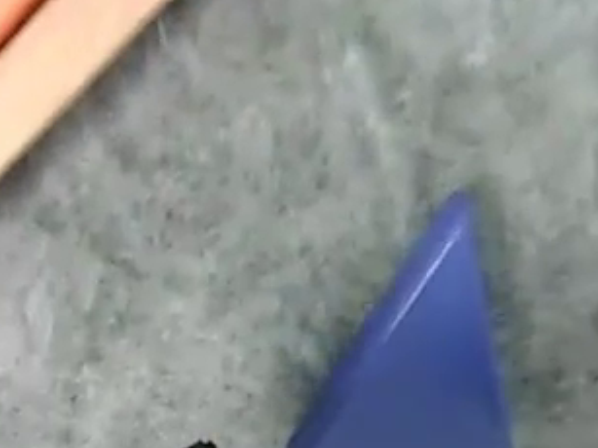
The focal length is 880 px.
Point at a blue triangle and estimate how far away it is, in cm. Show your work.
Position in the image: (417, 394)
Edge pixels: (303, 417), (498, 381)
Span in the image = sqrt((498 - 303)^2 + (417 - 381)^2) = 198 px
Real span ≈ 3.1 cm
Distance = focal length * real span / span in the image = 880 * 3.1 / 198 = 13.8 cm
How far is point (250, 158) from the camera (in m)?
0.128
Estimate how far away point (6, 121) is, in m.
0.116
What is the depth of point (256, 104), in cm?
12.5
